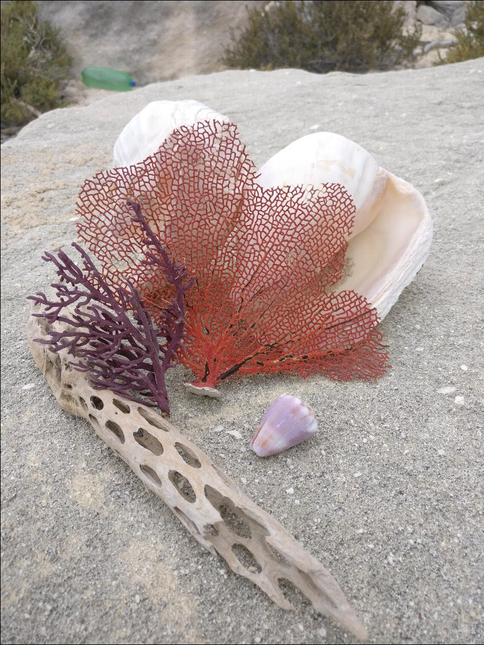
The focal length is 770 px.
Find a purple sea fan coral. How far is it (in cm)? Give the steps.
Pixel: (112, 324)
Opposite edges: (74, 243), (168, 413)
Size in pixels = sqrt((168 - 74)**2 + (413 - 243)**2) = 194 px
Real size ~ 9.8 cm
Depth = focal length * real size / size in pixels = 770 * 9.8 / 194 = 38.9 cm
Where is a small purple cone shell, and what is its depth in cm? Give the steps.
Pixel: (284, 426)
Opposite edges: (254, 451), (308, 405)
Size in pixels = sqrt((308 - 254)**2 + (451 - 405)**2) = 71 px
Real size ~ 3.5 cm
Depth = focal length * real size / size in pixels = 770 * 3.5 / 71 = 38.0 cm
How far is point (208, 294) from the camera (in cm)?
42.3
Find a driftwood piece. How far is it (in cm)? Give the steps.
Pixel: (193, 489)
Opposite edges: (28, 334), (363, 639)
Size in pixels = sqrt((363 - 28)**2 + (639 - 334)**2) = 453 px
Real size ~ 20.3 cm
Depth = focal length * real size / size in pixels = 770 * 20.3 / 453 = 34.5 cm
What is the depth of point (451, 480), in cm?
36.7
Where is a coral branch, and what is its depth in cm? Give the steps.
Pixel: (235, 258)
Opposite edges: (108, 170), (384, 369)
Size in pixels = sqrt((384 - 108)**2 + (369 - 170)**2) = 340 px
Real size ~ 19.1 cm
Depth = focal length * real size / size in pixels = 770 * 19.1 / 340 = 43.3 cm
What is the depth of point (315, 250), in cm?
43.5
